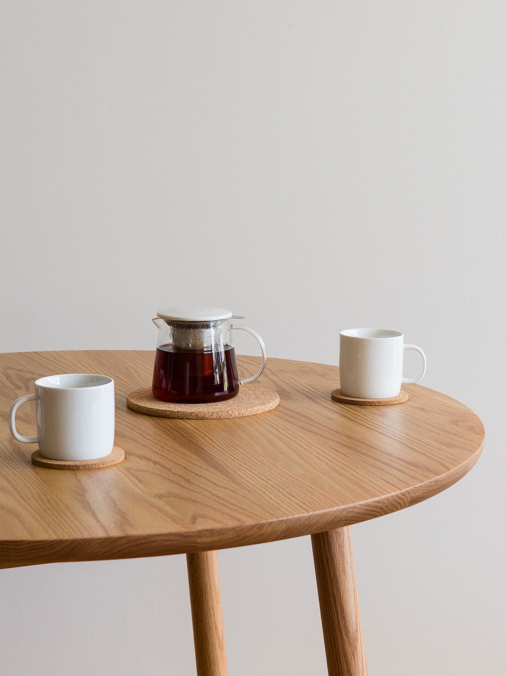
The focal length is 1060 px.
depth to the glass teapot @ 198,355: 137 cm
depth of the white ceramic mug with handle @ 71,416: 115 cm
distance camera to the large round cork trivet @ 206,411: 134 cm
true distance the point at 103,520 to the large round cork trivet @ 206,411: 33 cm
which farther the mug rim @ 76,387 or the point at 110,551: the mug rim @ 76,387
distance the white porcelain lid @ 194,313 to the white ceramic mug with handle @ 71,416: 27 cm
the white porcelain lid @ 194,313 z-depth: 137 cm
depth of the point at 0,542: 100 cm
